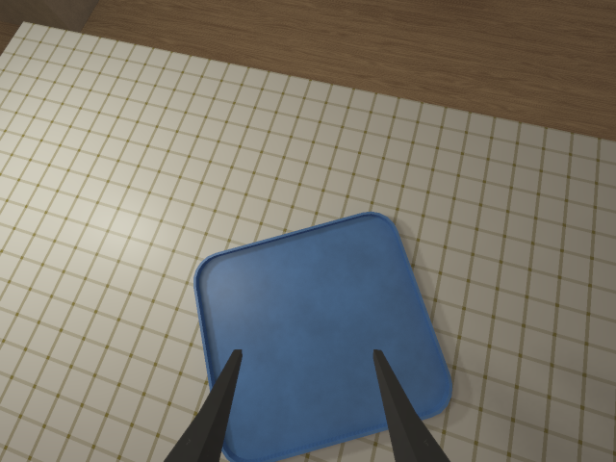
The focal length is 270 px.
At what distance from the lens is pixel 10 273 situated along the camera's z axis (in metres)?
0.397

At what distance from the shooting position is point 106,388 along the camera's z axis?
35.2 cm

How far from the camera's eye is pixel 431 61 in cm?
142.2

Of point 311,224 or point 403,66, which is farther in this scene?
point 403,66

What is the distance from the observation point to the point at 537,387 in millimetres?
324

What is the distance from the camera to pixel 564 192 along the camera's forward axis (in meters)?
0.379

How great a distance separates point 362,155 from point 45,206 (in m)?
0.489

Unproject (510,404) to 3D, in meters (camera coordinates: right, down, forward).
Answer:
(0.237, 0.204, 0.322)

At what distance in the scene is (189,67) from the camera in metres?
0.468

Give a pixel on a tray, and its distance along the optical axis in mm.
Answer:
(317, 336), 350 mm

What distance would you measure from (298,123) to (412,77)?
4.193 ft

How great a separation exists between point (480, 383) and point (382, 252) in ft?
0.628

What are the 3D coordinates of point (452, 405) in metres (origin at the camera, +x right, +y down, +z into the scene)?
(0.171, 0.207, 0.325)

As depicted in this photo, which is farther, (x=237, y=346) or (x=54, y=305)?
(x=54, y=305)

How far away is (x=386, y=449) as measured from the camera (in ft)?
1.044

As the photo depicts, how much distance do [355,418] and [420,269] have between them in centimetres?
19.9

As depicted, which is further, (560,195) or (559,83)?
(559,83)

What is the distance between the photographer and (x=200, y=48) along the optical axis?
1.531 m
